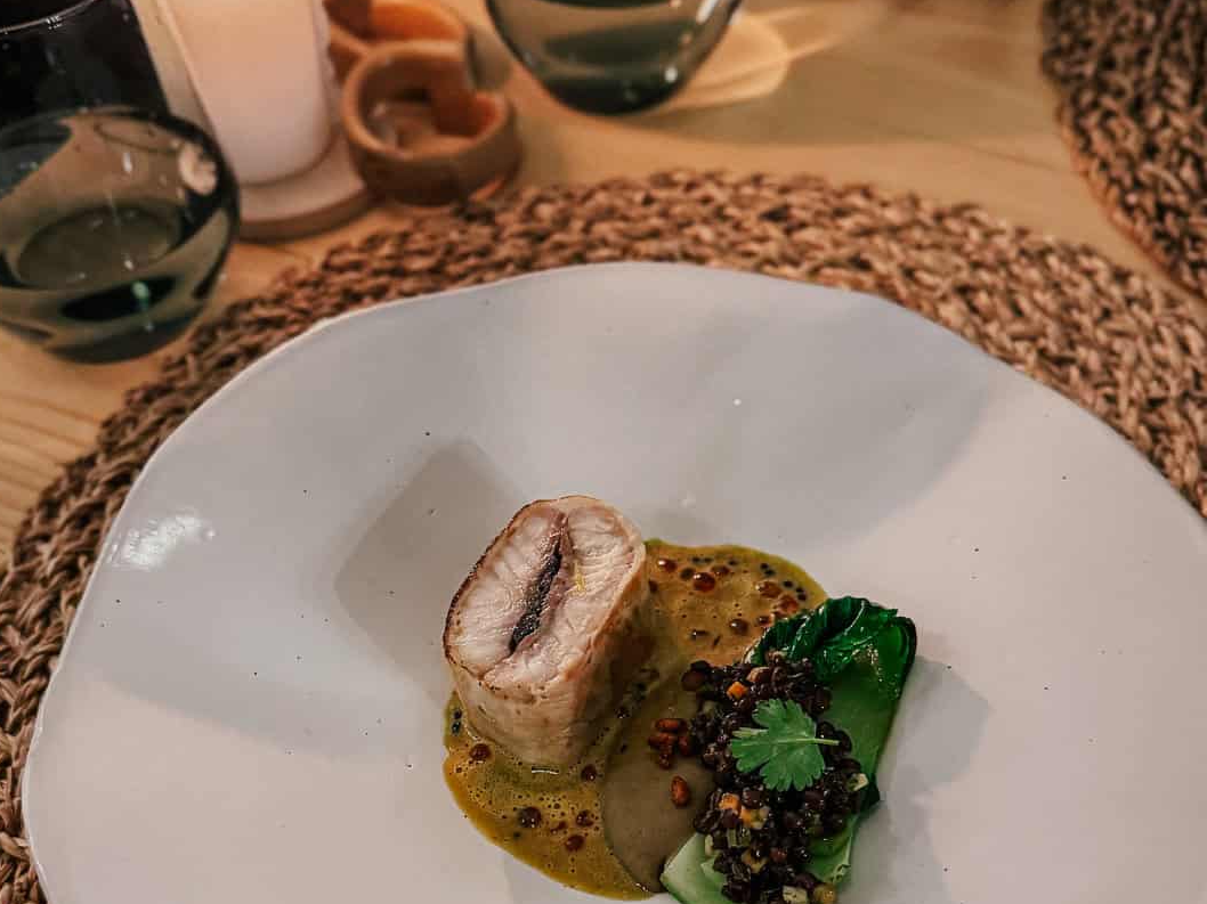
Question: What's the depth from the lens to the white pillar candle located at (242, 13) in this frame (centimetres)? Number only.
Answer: 65.8

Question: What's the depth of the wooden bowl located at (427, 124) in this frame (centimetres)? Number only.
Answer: 71.0

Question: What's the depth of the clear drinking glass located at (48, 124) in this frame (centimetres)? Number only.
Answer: 61.4

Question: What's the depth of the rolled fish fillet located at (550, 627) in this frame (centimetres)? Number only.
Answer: 54.1

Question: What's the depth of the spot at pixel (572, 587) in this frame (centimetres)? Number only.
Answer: 54.9

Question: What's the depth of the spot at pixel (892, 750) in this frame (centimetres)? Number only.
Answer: 53.4

